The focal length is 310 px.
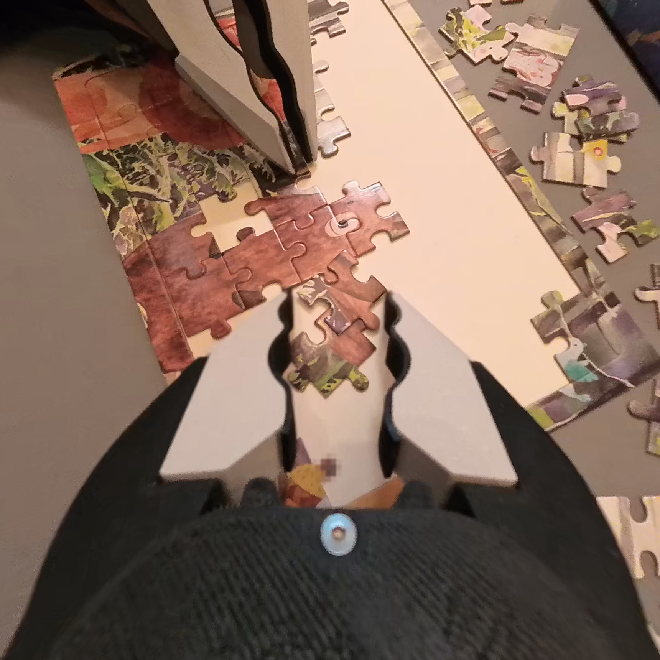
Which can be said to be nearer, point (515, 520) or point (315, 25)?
point (515, 520)

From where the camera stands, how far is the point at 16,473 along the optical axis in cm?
14.8

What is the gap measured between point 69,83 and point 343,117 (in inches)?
6.50

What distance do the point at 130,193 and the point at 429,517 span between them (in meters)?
0.203

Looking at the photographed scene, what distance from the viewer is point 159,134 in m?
0.177

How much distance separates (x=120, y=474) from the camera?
0.065 m

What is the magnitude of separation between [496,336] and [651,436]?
80 millimetres

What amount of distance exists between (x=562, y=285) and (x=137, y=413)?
0.217 metres

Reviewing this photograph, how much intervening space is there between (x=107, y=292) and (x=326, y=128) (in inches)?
5.82

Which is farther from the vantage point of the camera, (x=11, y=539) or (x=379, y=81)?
(x=379, y=81)

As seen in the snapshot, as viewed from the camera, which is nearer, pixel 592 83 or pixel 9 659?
pixel 9 659

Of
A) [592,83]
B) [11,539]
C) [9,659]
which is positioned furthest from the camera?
[592,83]

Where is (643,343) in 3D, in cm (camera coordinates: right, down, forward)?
(15.3, 0.6, 14.4)

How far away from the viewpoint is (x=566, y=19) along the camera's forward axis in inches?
7.10

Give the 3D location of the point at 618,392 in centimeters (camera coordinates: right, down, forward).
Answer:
(13.6, 2.9, 14.1)

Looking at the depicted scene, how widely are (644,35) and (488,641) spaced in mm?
291

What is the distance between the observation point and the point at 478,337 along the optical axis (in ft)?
0.490

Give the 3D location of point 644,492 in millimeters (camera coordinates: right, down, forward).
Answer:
(139, 71, 134)

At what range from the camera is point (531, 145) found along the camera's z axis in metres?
0.168

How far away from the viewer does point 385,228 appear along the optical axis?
0.529ft

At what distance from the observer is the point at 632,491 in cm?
13.4

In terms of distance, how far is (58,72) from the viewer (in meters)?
0.187

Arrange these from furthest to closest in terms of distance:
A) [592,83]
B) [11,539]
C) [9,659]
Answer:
[592,83] > [11,539] > [9,659]
